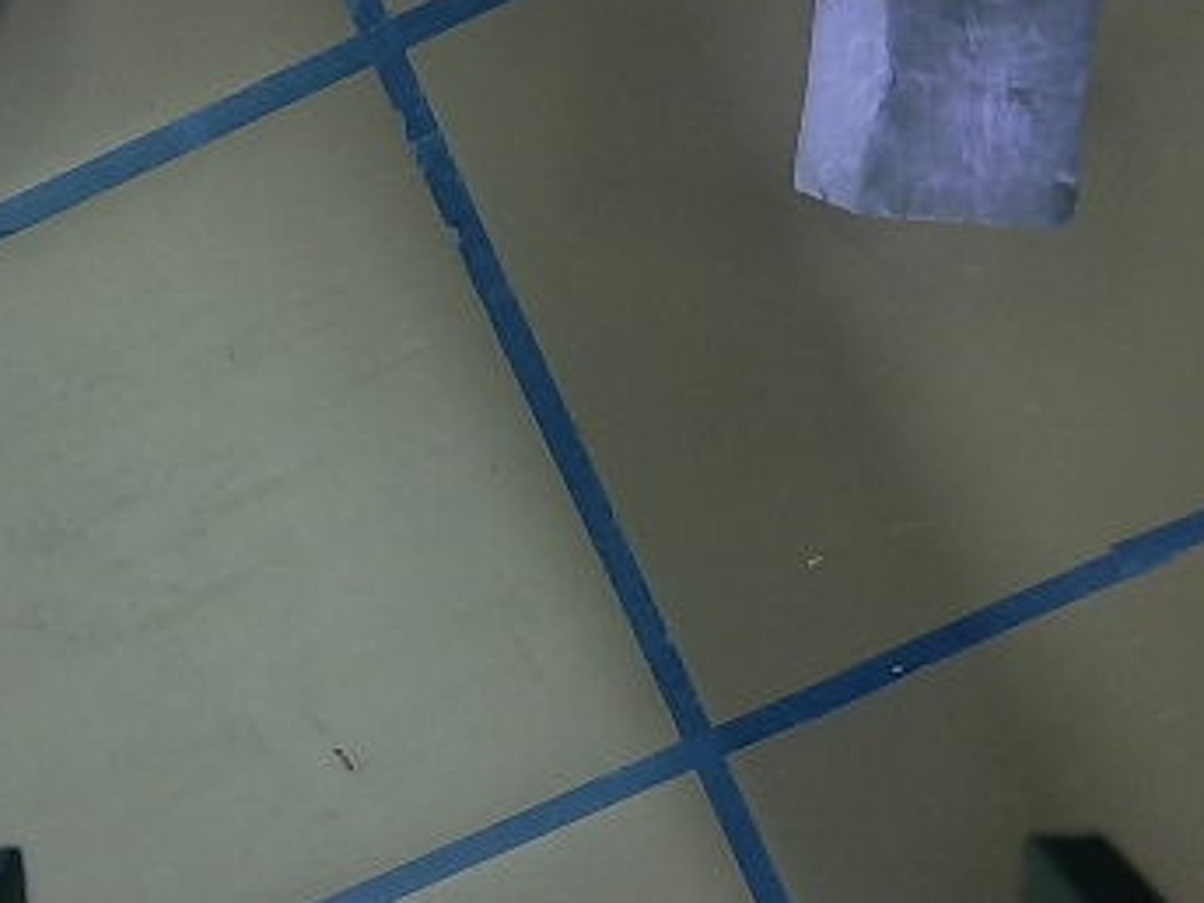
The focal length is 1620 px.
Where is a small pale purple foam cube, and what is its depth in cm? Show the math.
Pixel: (946, 99)
Endpoints: (808, 82), (1083, 112)
Size in pixels = √((1083 - 808)² + (112 - 82)²) = 277 px
Real size ≈ 7.4 cm
Depth = focal length · real size / size in pixels = 1620 · 7.4 / 277 = 43.3 cm
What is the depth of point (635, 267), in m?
0.48
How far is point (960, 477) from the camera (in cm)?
49.0
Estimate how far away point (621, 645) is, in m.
0.50
